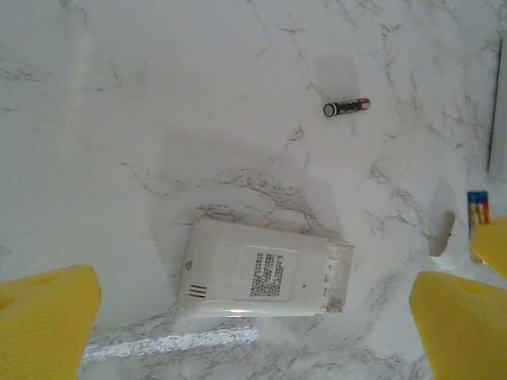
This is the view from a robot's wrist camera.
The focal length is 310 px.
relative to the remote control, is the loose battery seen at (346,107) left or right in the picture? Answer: Right.
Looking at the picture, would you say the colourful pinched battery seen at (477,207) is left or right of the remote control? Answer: Right.
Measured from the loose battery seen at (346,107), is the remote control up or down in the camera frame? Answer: Down.
